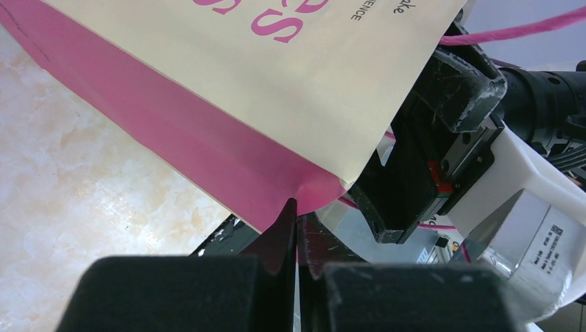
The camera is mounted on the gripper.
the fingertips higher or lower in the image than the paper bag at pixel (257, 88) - lower
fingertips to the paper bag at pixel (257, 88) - 6 cm
